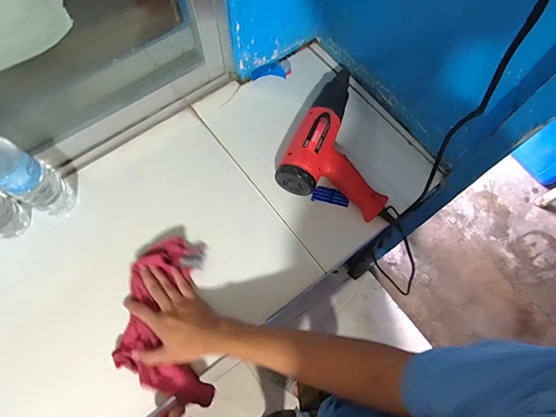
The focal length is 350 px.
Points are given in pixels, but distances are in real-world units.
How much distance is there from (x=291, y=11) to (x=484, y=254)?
4.192ft

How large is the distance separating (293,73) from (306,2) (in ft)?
0.427

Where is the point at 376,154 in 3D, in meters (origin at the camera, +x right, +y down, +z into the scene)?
(0.185, -0.102, 0.657)

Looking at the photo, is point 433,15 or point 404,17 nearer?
point 433,15

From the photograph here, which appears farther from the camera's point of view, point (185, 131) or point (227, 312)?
point (185, 131)

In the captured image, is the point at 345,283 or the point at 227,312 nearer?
the point at 227,312

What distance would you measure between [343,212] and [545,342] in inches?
48.79

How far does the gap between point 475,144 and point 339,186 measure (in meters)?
0.223

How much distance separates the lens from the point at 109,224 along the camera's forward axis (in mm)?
631

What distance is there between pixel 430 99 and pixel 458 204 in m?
1.100

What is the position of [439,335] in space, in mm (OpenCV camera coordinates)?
(611, 479, 1321)

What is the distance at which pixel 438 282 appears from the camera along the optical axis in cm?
142.0

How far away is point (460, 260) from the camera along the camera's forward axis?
4.757 feet

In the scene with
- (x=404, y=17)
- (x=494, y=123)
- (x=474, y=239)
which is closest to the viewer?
(x=494, y=123)

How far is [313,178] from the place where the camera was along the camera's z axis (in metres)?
0.577

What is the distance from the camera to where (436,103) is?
0.597m

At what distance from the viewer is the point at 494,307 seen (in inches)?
54.41

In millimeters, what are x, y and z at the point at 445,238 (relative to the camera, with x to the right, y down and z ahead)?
(708, 127, 1480)

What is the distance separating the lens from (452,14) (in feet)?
1.563

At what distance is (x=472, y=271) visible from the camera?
1.425m

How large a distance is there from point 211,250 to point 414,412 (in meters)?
0.380

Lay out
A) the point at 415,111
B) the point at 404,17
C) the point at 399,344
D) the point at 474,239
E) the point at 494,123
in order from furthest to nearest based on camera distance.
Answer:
the point at 474,239, the point at 399,344, the point at 415,111, the point at 404,17, the point at 494,123

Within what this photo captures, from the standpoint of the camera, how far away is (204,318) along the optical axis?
508mm
